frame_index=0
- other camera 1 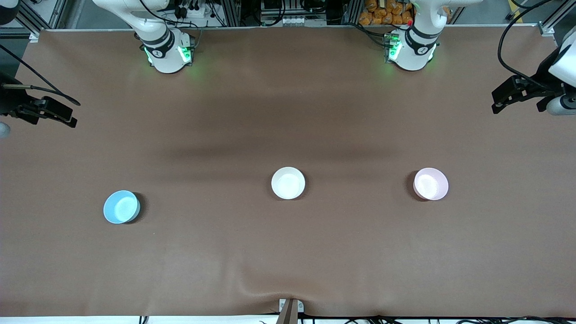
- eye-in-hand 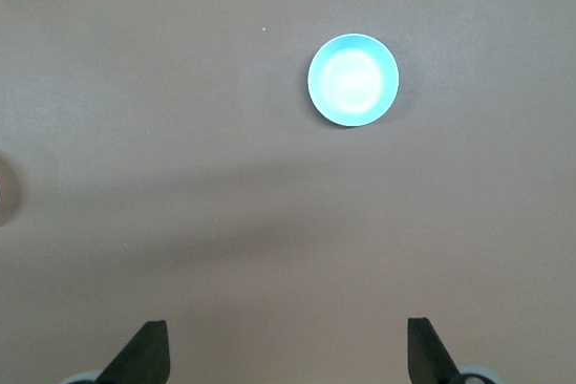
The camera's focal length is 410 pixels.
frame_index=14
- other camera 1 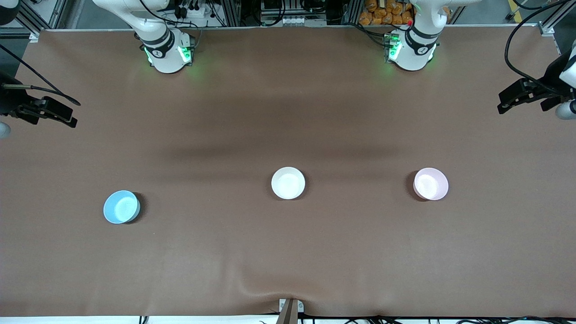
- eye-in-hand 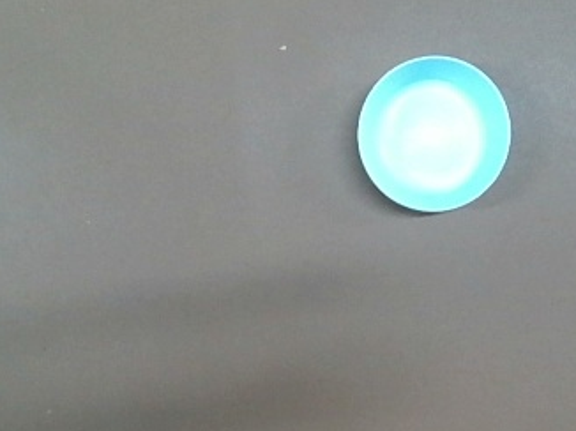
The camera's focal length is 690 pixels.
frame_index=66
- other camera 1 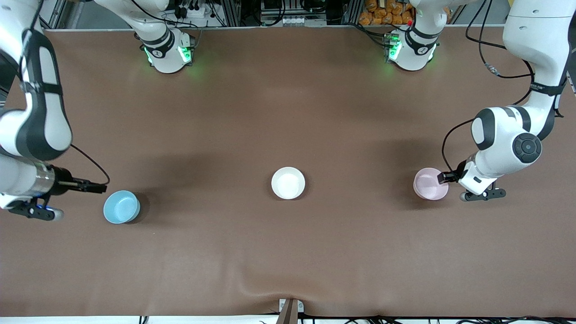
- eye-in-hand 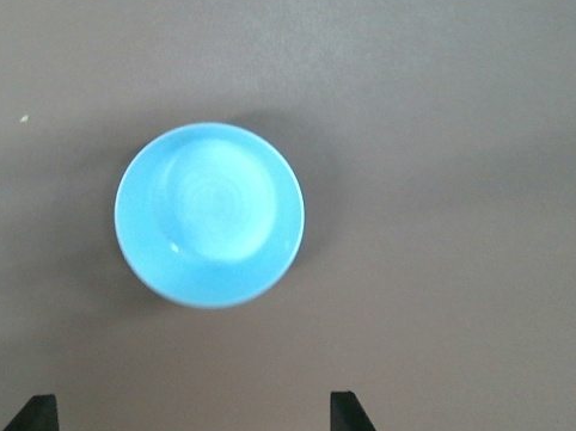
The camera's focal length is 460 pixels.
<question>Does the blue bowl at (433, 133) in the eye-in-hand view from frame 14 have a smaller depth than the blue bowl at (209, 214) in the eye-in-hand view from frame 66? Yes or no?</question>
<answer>no</answer>
